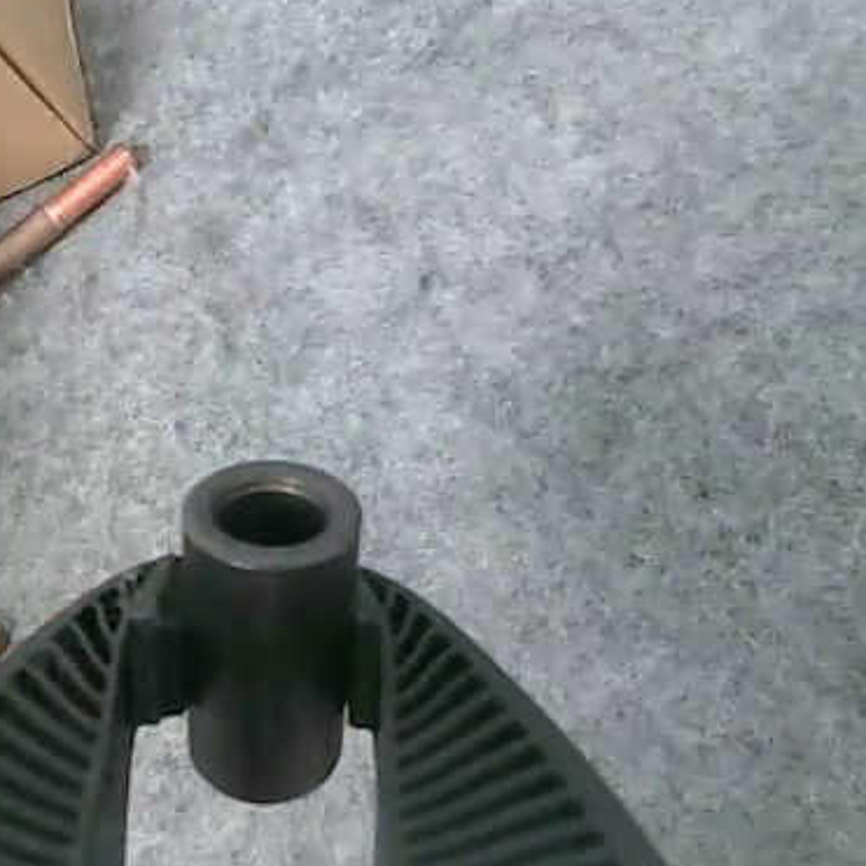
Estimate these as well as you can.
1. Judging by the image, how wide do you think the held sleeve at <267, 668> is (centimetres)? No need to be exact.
2 cm
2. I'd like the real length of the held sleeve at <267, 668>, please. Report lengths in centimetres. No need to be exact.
4 cm
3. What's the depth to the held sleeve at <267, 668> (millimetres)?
115 mm
